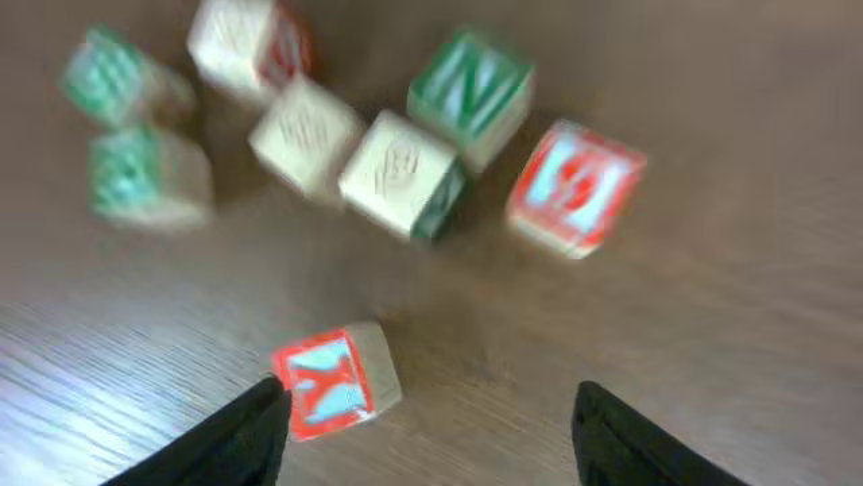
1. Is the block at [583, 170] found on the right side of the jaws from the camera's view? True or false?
true
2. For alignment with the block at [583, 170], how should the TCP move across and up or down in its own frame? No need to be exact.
right 5cm, then up 3cm
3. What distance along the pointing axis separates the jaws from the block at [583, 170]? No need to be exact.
7cm
